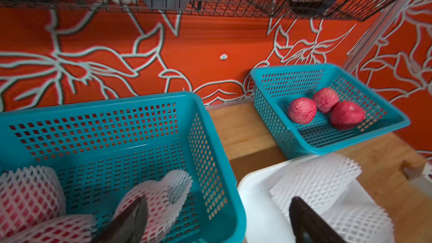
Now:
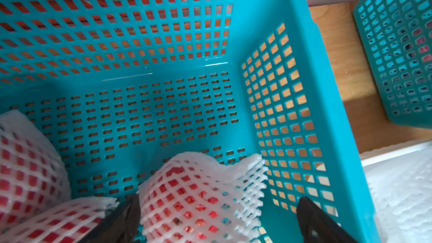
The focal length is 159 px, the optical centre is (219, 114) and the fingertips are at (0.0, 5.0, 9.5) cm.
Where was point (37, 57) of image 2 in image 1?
[62, 143]
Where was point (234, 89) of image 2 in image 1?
[184, 151]
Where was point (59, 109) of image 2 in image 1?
[70, 173]
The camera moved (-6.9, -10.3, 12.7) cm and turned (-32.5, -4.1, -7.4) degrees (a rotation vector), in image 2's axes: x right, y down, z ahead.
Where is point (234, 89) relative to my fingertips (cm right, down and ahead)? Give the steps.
In image 1: (184, 151)
Lens distortion: small
Without the rotation = (184, 151) rotated by (32.5, 4.1, 7.4) degrees = (196, 54)
Shift in x = 196 - 234 = -38 px
Pixels from centre = 196 - 219 = -23 px
Depth = (focal length * move right - pixels from centre * move ahead) / shift = (159 * (-6.9) - (-23) * 12.7) / (-38) = (-1097.1 - (-292.1)) / (-38) = -805 / (-38) = 21.2 cm
Right of the camera = (x - centre x) * depth / focal length = (234 - 219) * 21.2 / 159 = 2.0 cm
Down from the camera = (y - centre y) * depth / focal length = (89 - 114) * 21.2 / 159 = -3.3 cm
Offset = (right, down, depth) - fingertips = (2.0, -3.3, 21.2) - (0.0, 5.0, 9.5) = (2.0, -8.3, 11.7) cm
Between the fingers? no
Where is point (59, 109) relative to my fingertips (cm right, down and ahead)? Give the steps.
In image 1: (70, 173)
Lens distortion: small, but non-square pixels can throw off triangulation
Estimated depth ≈ 18.2 cm
Right of the camera = (x - centre x) * depth / focal length = (59 - 219) * 18.2 / 159 = -18.3 cm
Down from the camera = (y - centre y) * depth / focal length = (109 - 114) * 18.2 / 159 = -0.6 cm
Offset = (right, down, depth) - fingertips = (-18.3, -0.6, 18.2) - (0.0, 5.0, 9.5) = (-18.3, -5.6, 8.7) cm
Between the fingers? no
